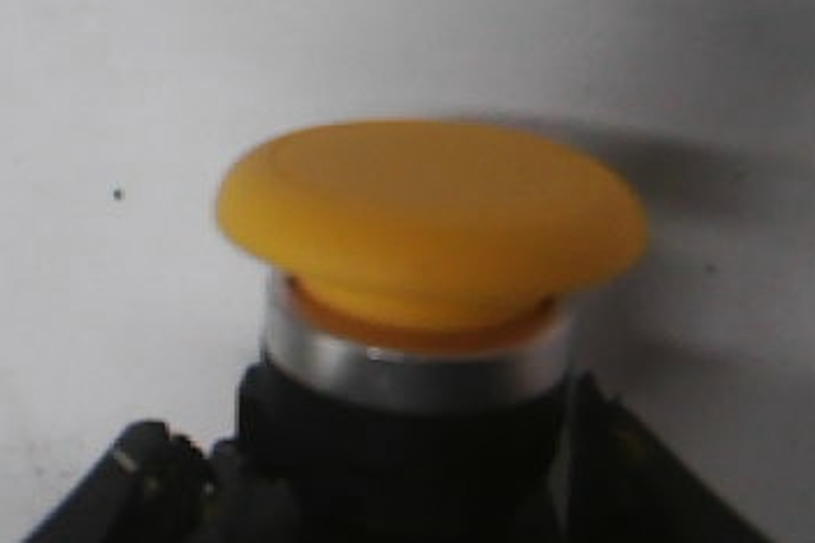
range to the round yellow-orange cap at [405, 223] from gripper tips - 4 centimeters.
